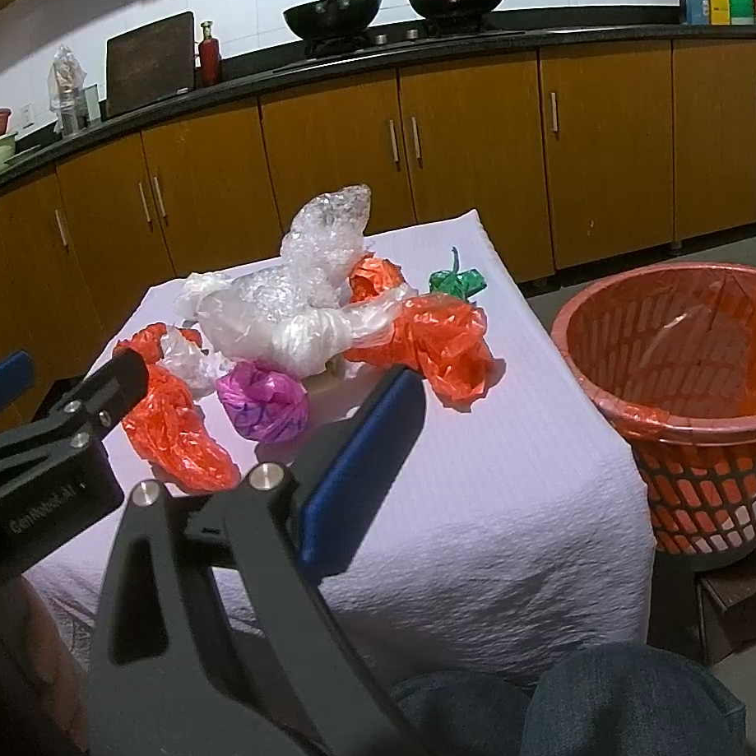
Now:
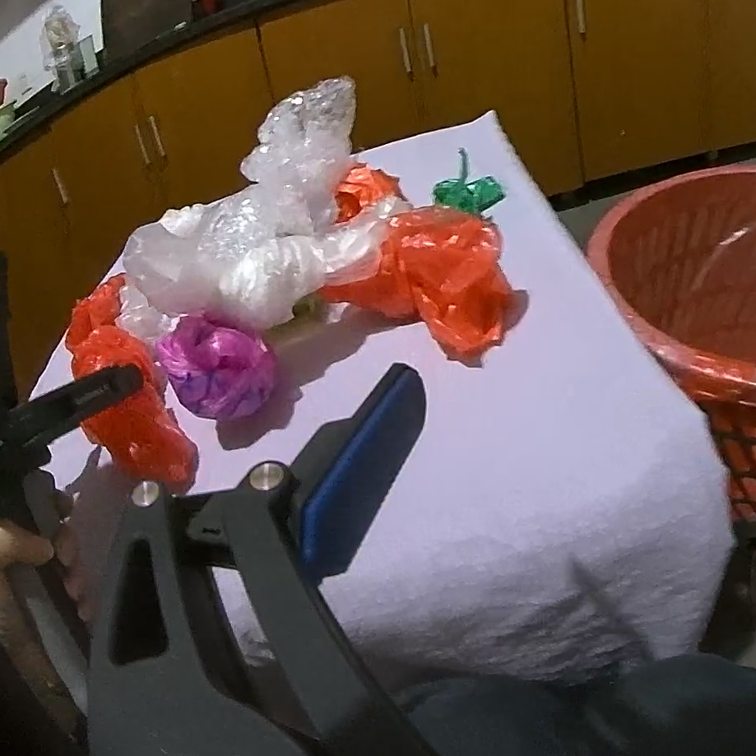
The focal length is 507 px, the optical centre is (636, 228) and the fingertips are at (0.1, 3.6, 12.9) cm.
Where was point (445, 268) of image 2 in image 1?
[445, 339]
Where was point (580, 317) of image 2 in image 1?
[542, 378]
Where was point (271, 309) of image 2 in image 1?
[311, 362]
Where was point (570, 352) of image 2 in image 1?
[534, 402]
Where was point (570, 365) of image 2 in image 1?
[534, 411]
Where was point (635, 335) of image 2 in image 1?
[582, 391]
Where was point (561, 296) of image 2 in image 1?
[529, 362]
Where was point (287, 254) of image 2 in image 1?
[325, 322]
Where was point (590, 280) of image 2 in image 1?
[551, 352]
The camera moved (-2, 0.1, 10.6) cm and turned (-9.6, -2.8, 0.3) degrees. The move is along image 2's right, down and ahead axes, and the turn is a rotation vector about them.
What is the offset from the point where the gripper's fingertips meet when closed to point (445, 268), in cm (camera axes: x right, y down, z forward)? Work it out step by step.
Match in image 1: (445, 339)
Lens distortion: too large to triangulate
Depth: about 26.5 cm
Right of the camera: about -10.5 cm
Down from the camera: about 2.2 cm
Offset = (right, down, depth) - fingertips = (-10.5, 2.2, 26.5) - (0.1, 3.6, 12.9) = (-10.6, -1.4, 13.6) cm
Between the fingers? no
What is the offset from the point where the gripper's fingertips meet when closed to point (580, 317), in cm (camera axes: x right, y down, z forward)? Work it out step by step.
Match in image 1: (542, 378)
Lens distortion: too large to triangulate
Depth: about 28.6 cm
Right of the camera = (x - centre x) * depth / focal length = (580 - 636) * 28.6 / 507 = -3.2 cm
Down from the camera = (y - centre y) * depth / focal length = (317 - 228) * 28.6 / 507 = 5.0 cm
Offset = (right, down, depth) - fingertips = (-3.2, 5.0, 28.6) - (0.1, 3.6, 12.9) = (-3.3, 1.4, 15.7) cm
Between the fingers? no
